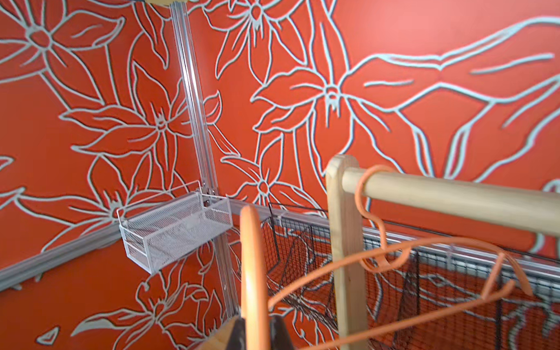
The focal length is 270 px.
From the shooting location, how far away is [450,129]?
44.0 centimetres

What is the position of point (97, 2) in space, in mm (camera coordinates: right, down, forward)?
(-430, -377, 612)

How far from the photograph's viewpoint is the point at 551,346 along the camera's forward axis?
440 mm

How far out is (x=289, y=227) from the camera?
0.687 meters

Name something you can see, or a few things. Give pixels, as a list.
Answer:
- orange hanger (253, 255)

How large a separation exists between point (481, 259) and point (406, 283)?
0.154 meters

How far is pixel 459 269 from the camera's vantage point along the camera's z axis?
460mm

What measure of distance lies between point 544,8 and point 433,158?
0.206 m

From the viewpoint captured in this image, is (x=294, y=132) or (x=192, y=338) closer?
(x=294, y=132)

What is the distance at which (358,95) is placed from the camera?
51.3 centimetres

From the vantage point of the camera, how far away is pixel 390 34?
0.454 meters

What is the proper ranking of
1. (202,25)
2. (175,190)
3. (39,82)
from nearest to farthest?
(39,82) → (202,25) → (175,190)

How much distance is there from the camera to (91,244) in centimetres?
61.5

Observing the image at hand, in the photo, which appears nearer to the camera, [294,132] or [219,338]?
[294,132]

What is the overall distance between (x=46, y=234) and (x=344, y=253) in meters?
0.631

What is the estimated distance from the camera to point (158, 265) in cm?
61.3

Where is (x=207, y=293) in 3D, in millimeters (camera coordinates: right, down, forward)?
(-250, 376, 911)

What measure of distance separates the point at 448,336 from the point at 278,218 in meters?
0.402
